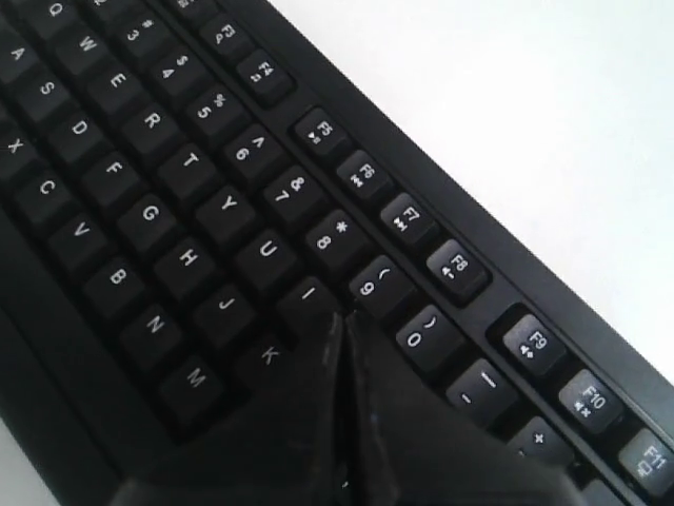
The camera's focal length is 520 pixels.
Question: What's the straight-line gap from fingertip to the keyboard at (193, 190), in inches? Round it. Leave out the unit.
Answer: 3

